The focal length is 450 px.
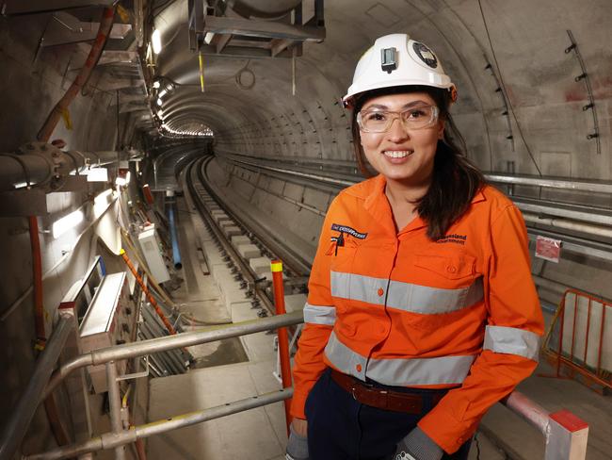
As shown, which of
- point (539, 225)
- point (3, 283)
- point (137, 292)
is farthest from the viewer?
point (137, 292)

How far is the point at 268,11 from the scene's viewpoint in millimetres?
4477

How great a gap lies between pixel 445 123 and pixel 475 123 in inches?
199

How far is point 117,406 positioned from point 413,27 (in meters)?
5.89

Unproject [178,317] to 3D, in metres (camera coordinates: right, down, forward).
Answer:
(-2.45, 1.67, 8.69)

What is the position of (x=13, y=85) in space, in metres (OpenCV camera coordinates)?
(-1.84, -0.91, 2.86)

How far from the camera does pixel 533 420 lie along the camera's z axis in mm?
1508

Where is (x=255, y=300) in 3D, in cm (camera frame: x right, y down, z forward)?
(-101, 140, 906)

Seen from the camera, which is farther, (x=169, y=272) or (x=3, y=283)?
(x=169, y=272)

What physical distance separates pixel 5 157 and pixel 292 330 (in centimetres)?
524

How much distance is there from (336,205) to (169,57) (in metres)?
7.27

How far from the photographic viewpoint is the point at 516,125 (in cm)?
580

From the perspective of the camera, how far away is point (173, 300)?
10.8 meters

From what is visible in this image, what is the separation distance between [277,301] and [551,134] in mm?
3933

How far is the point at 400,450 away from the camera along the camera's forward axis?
64.6 inches

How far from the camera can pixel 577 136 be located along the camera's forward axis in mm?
4992

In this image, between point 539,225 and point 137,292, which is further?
point 137,292

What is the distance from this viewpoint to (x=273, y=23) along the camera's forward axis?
15.0ft

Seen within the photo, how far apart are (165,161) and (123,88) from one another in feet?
107

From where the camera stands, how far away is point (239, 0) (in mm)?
4320

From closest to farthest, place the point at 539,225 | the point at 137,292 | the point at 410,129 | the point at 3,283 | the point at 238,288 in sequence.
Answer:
the point at 410,129 < the point at 3,283 < the point at 539,225 < the point at 137,292 < the point at 238,288

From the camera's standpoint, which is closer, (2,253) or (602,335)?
(2,253)

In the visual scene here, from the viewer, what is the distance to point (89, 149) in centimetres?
596
